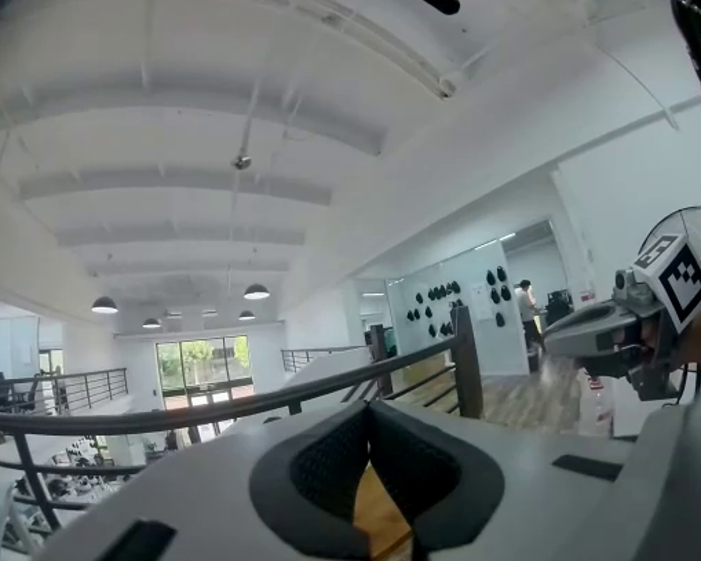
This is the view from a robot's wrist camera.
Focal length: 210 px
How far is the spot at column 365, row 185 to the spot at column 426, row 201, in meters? 1.22m
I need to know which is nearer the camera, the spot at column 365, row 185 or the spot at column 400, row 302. The spot at column 365, row 185
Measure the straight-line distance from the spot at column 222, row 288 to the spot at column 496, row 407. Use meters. 7.18m
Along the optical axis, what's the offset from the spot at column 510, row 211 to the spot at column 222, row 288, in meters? 3.99m
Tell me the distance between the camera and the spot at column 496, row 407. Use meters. 1.88m
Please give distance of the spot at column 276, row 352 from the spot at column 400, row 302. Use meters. 4.47m
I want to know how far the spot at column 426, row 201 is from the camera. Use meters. 2.14m
